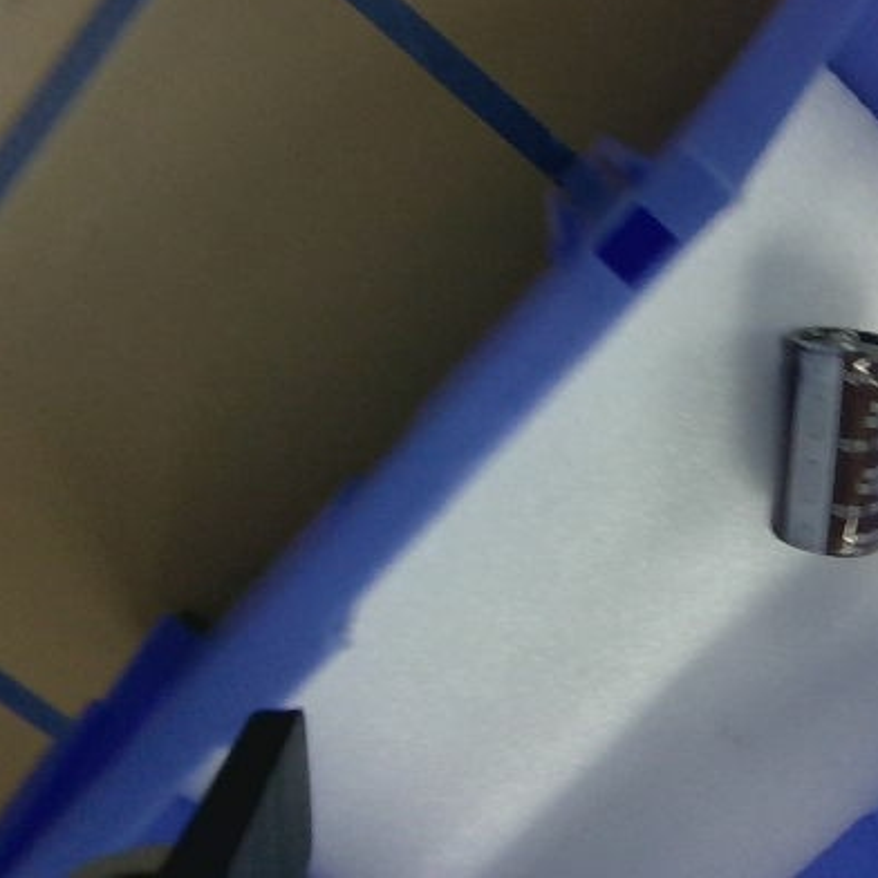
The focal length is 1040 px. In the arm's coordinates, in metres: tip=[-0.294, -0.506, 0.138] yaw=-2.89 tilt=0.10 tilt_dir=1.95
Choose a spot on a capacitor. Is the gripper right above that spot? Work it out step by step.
Capacitor: pixel (845, 372)
Going straight down, the gripper lands at: (577, 452)
Offset right in the picture: about 0.071 m
Offset up in the picture: about 0.025 m
Picture right, in the arm's axes = (cos(yaw), sin(yaw)) = (cos(-2.89), sin(-2.89)) = (-0.969, -0.249)
Picture up, in the arm's axes = (-sin(yaw), cos(yaw)) = (0.249, -0.969)
Move = offset right * picture right + offset up * picture up = 0.071 * (-0.969, -0.249) + 0.025 * (0.249, -0.969) = (-0.063, -0.042) m
Goal = tip + move = (-0.294, -0.506) + (-0.063, -0.042) = (-0.357, -0.548) m
Length of the move = sqrt((-0.063)^2 + (-0.042)^2) = 0.076 m
Lined up (within 0.02 m)? 0.076 >= 0.02, so no
